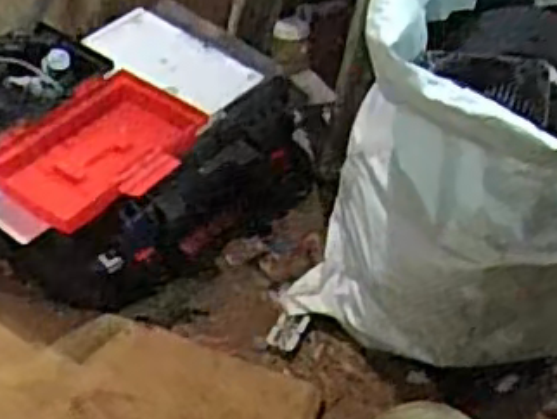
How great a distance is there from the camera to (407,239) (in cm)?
90.6

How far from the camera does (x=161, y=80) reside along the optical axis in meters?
1.102

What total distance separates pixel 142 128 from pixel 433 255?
32.3 centimetres

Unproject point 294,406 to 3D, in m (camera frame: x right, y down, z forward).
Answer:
(0.016, 0.190, 0.969)

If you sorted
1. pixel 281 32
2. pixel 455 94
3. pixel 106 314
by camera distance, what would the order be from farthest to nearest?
pixel 281 32
pixel 106 314
pixel 455 94

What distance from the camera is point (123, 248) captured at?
1.022 m

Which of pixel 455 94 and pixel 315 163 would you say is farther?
pixel 315 163

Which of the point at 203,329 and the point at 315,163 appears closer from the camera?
the point at 203,329

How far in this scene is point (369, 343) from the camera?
3.401 feet

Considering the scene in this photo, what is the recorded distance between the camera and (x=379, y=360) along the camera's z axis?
1042 mm

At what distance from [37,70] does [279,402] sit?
0.434 m

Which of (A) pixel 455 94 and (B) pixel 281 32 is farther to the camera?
(B) pixel 281 32

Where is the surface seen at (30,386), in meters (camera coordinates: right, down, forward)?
(-0.238, 0.170, 0.966)

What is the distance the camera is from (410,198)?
2.874 ft

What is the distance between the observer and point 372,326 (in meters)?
1.027

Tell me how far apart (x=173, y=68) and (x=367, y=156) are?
0.278m

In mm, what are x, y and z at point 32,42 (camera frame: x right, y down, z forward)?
(-266, -181, 1081)

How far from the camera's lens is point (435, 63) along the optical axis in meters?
0.891

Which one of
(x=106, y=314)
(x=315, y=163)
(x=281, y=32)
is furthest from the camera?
(x=281, y=32)

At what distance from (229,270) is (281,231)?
0.292ft

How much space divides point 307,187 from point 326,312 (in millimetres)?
182

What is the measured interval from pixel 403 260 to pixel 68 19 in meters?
0.574

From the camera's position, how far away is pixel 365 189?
961 mm
